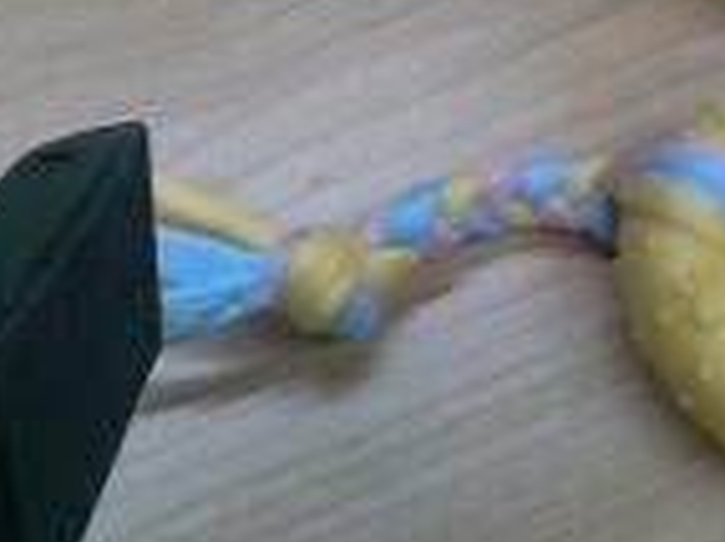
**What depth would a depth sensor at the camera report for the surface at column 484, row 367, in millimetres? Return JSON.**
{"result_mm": 191}

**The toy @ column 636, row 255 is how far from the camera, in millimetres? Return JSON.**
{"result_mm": 180}

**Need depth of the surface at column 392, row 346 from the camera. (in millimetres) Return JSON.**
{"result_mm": 192}

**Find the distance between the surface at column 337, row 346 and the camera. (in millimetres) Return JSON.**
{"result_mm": 192}

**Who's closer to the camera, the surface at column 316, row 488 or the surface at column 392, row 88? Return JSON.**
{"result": "surface at column 316, row 488"}

